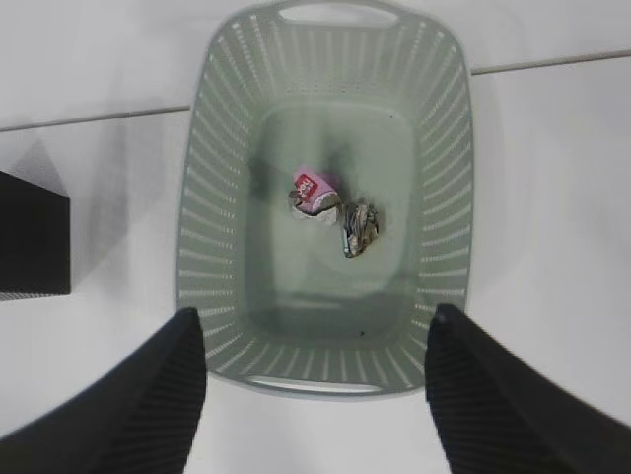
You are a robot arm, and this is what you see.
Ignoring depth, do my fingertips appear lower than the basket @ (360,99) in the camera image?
yes
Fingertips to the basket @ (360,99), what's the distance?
262 mm
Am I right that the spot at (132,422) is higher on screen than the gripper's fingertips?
no
